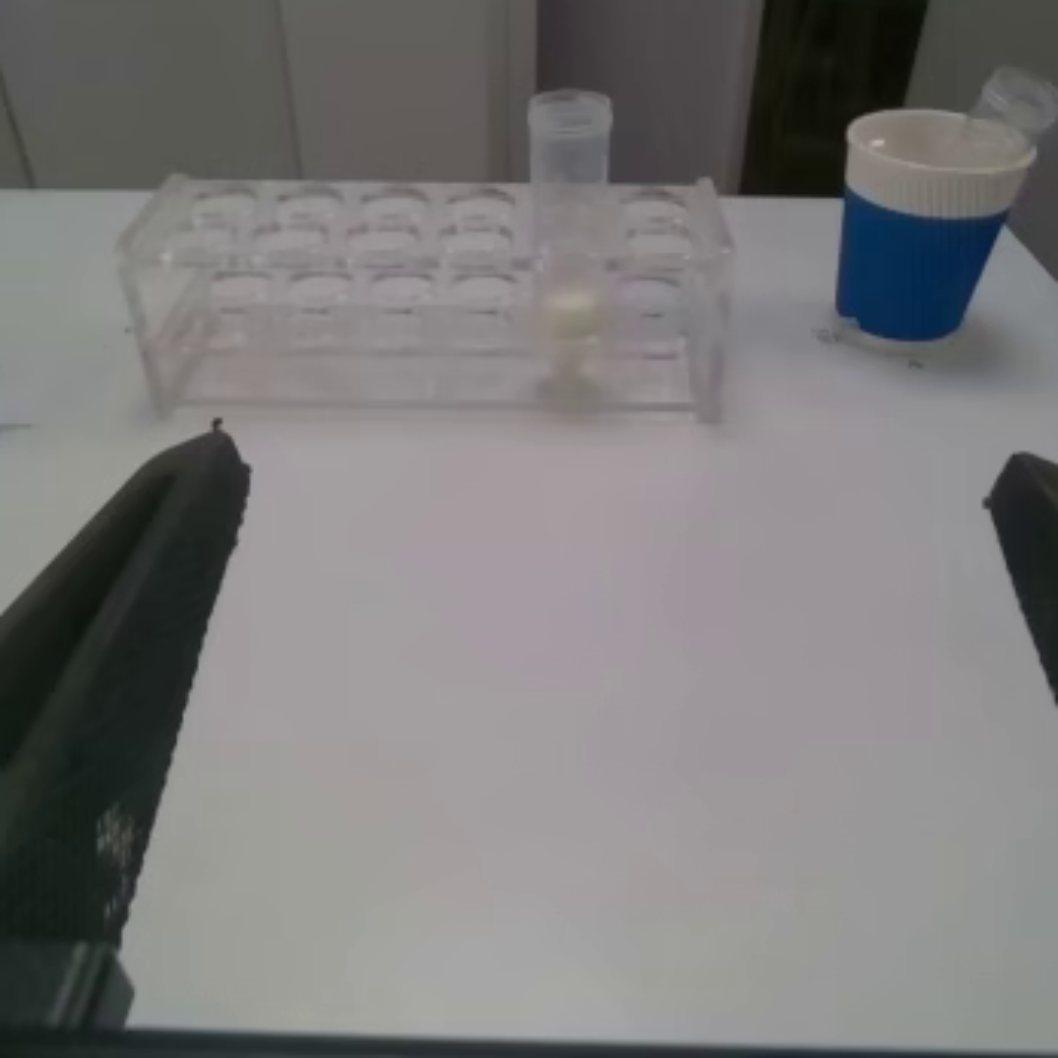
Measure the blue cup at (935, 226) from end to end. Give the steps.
True span ~ 10.1 cm
Endpoints: (927, 340), (944, 115)
Span in pixels = sqrt((944 - 927)**2 + (340 - 115)**2) = 226 px
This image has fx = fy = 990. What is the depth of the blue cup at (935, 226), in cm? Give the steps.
Distance from the camera = focal length * true span / span in pixels = 990 * 10.1 / 226 = 44.2 cm
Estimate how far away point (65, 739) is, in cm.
7.9
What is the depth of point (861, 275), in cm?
44.8
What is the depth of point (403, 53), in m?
1.122
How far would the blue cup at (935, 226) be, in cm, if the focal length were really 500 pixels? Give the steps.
Distance from the camera = focal length * true span / span in pixels = 500 * 10.1 / 226 = 22.3 cm
